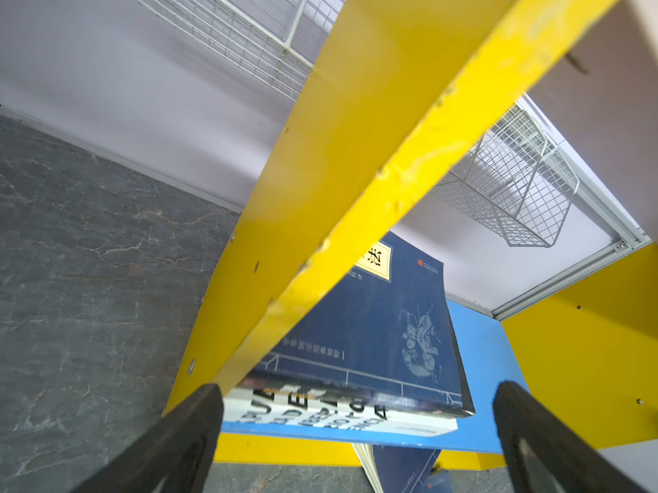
Operator: If the aim is to nudge the white book at (250, 406) so it ends up nearer the navy book at (371, 348), should the gripper contact the white book at (250, 406) on its right or left side from the camera's perspective?
1: right
2: left
Robot: 2
Operator: Sweeping the white book at (250, 406) farther from the navy book at (371, 348): fingers go on which side of the white book at (250, 406), left or right, in the camera view?
1: left
2: right
Robot: 2
